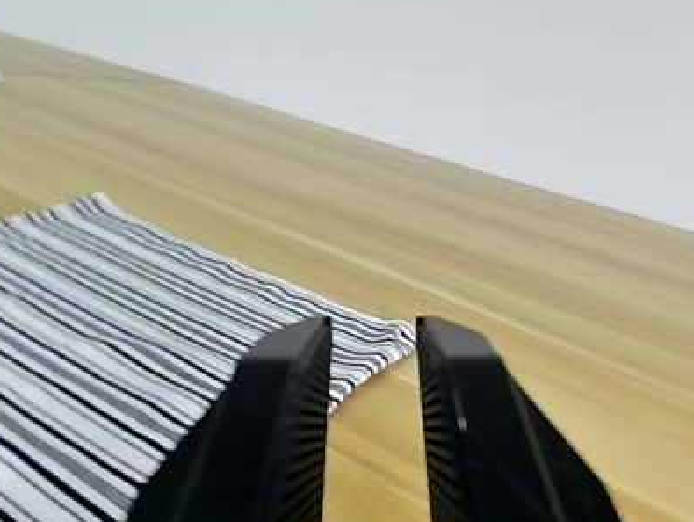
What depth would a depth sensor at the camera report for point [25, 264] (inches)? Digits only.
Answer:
12.0
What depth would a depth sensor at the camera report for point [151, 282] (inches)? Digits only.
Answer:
12.4
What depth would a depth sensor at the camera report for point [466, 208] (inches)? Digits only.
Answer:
21.4
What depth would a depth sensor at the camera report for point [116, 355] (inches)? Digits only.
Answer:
9.7
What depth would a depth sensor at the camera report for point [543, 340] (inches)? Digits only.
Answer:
13.7
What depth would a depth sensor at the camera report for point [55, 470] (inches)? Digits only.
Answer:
7.3
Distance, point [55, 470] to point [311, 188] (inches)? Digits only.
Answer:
14.5
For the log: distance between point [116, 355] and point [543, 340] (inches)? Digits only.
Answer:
10.1
